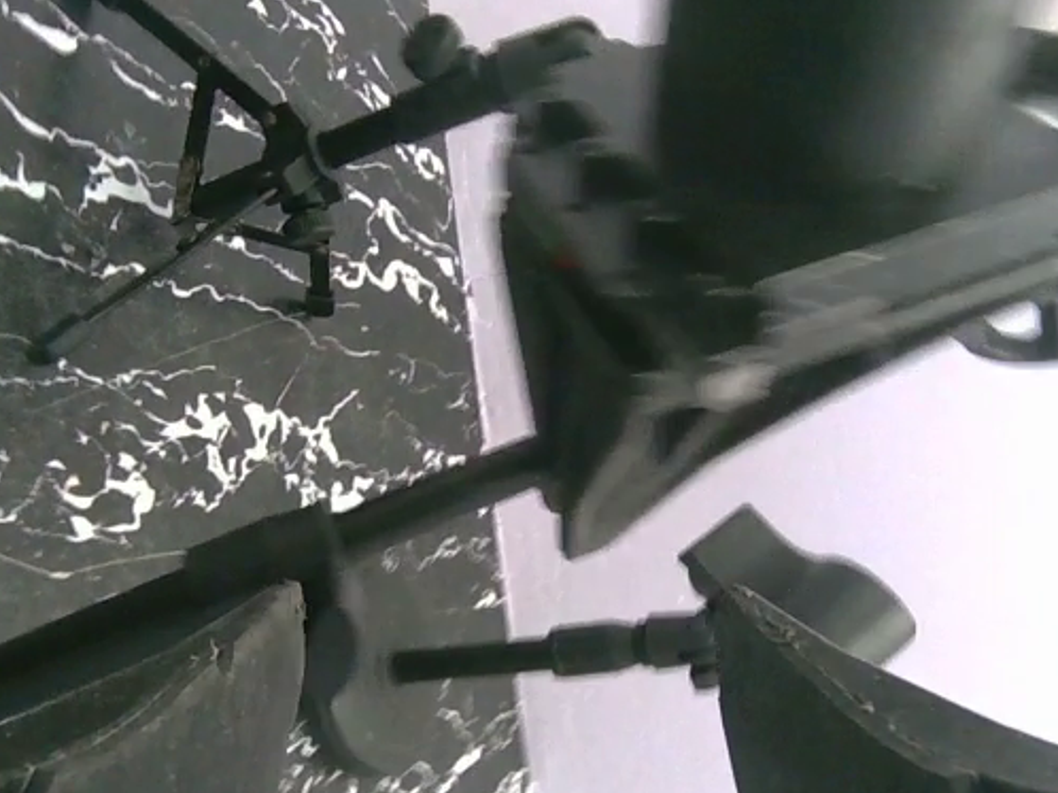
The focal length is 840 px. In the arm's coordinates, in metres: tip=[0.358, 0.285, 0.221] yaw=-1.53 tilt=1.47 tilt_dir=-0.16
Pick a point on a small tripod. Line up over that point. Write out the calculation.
Small tripod: pixel (466, 86)
Where the gripper would land: (341, 635)
Error right in the picture ~ 0.036 m
Error up in the picture ~ 0.209 m
Picture right, in the arm's axes = (cos(yaw), sin(yaw)) = (cos(-1.53), sin(-1.53)) = (0.041, -0.999)
Picture up, in the arm's axes = (-sin(yaw), cos(yaw)) = (0.999, 0.041)
Move = error right * picture right + error up * picture up = 0.036 * (0.041, -0.999) + 0.209 * (0.999, 0.041) = (0.210, -0.027) m
New position = tip + move = (0.358, 0.285) + (0.210, -0.027) = (0.568, 0.258) m
Distance to move = sqrt(0.210**2 + (-0.027)**2) = 0.212 m
Lined up before moving (within 0.02 m)? 0.212 >= 0.02, so no
